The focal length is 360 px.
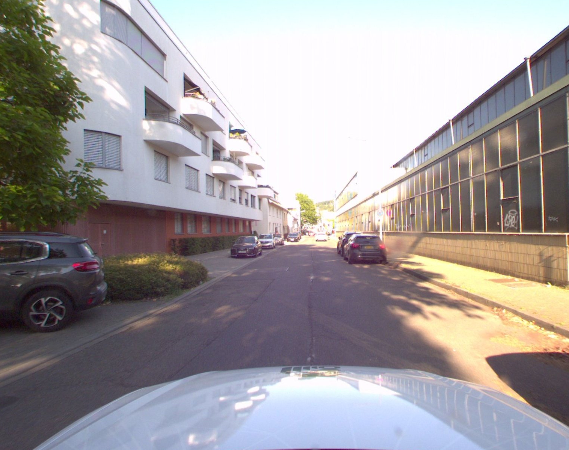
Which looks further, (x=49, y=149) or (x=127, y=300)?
(x=49, y=149)

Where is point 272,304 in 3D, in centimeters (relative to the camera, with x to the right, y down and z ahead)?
(-24, 167, 779)

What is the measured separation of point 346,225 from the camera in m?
59.0

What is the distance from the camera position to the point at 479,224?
11.9 metres

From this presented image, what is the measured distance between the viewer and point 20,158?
1173 centimetres

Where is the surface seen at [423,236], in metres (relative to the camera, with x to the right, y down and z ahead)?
(7.02, 0.57, 17.91)

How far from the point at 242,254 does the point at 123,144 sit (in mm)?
9821

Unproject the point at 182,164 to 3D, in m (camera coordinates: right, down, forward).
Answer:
(-6.40, -3.76, 23.62)

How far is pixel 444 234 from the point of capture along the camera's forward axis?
49.4 ft

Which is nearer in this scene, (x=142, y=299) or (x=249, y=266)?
(x=142, y=299)

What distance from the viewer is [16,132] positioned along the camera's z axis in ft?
30.6

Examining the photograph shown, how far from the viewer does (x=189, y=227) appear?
28.8m

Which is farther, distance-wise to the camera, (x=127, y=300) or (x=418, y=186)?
(x=418, y=186)

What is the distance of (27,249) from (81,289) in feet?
3.57

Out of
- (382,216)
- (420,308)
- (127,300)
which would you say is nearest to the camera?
(420,308)

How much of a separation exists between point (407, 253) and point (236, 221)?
25.3 m

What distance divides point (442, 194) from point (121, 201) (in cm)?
1499

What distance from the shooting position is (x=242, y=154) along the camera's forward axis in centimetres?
3658

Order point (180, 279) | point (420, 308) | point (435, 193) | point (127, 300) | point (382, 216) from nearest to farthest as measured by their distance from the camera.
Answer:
point (420, 308) < point (127, 300) < point (180, 279) < point (435, 193) < point (382, 216)

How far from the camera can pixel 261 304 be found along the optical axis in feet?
25.6

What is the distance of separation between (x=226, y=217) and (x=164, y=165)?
1661cm

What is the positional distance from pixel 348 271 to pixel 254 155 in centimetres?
2986

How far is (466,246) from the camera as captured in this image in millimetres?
12847
